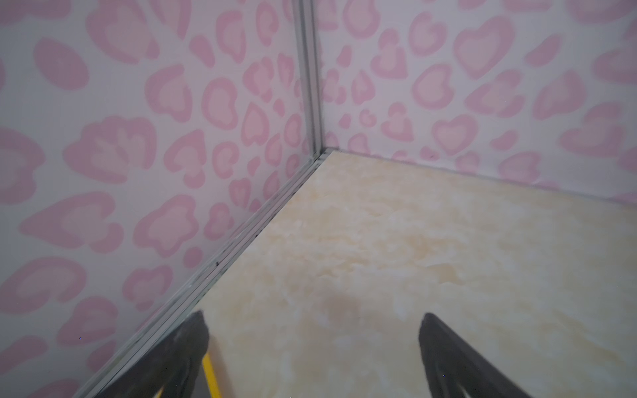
1. What is the distance between the camera and the surface at (547, 237), in metres? Roughly is fine.
0.30
2. So how far is the surface at (51, 370) from the surface at (421, 112), in metres? Roughly is fine.
0.63
3. Which one's nearer, the surface at (421, 112) or the surface at (51, 370)?
surface at (51, 370)
4. The surface at (547, 237) is how far from the surface at (301, 60), in metres? Roughly is fine.
0.50
